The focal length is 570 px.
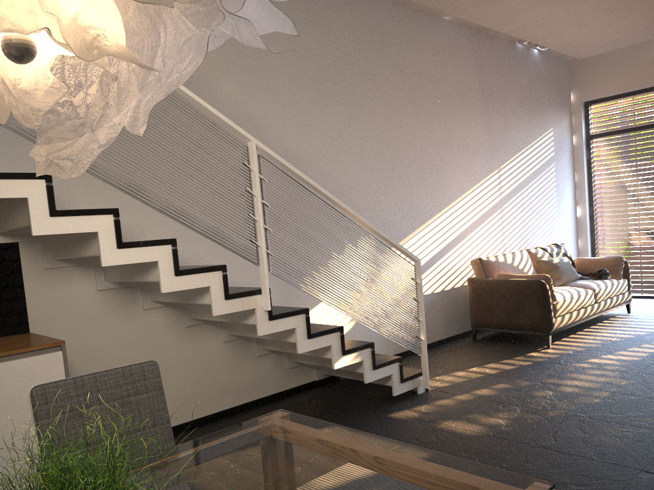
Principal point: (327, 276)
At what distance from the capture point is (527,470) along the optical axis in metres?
2.95

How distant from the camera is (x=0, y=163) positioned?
3239mm

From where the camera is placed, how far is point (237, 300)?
3.27 m

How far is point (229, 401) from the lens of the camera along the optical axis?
169 inches

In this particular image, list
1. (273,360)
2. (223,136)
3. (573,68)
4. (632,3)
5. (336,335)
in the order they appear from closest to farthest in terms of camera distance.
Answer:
(223,136) → (336,335) → (273,360) → (632,3) → (573,68)

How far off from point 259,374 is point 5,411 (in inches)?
80.6

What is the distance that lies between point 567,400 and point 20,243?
371 cm

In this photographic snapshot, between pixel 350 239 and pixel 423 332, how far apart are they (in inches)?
41.5

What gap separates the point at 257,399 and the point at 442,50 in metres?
4.24

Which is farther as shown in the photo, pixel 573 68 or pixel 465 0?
pixel 573 68

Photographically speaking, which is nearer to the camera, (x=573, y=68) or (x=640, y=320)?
(x=640, y=320)

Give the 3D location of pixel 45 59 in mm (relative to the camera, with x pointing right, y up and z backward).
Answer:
(-525, 405, -1055)

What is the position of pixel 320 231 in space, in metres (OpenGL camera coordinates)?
(-0.04, 0.28, -3.64)

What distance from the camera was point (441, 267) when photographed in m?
6.15

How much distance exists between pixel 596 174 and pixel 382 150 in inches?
179

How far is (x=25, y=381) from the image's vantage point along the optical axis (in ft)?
9.07

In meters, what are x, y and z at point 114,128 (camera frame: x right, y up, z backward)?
(-0.42, 0.29, -1.11)

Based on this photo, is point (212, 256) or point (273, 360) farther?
point (273, 360)

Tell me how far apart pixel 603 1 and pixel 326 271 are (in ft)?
14.7

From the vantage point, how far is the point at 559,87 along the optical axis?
810cm

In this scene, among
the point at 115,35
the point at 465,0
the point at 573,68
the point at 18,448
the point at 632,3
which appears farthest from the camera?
the point at 573,68

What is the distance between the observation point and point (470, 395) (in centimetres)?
428

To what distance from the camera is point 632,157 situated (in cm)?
802
